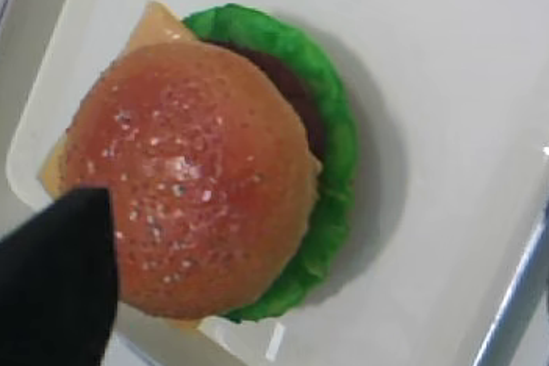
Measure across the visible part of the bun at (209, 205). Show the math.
Physical span: about 9.1 cm
Opposite edges: (127, 55), (258, 295)
Span in the image = sqrt((258 - 127)^2 + (295 - 55)^2) = 273 px
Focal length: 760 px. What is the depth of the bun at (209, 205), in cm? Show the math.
Distance = focal length * physical span / span in the image = 760 * 9.1 / 273 = 25.3 cm
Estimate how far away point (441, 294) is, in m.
0.285
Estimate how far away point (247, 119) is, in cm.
23.8
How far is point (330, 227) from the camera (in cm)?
27.6
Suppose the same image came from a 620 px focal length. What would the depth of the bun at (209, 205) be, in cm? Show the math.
Distance = focal length * physical span / span in the image = 620 * 9.1 / 273 = 20.7 cm
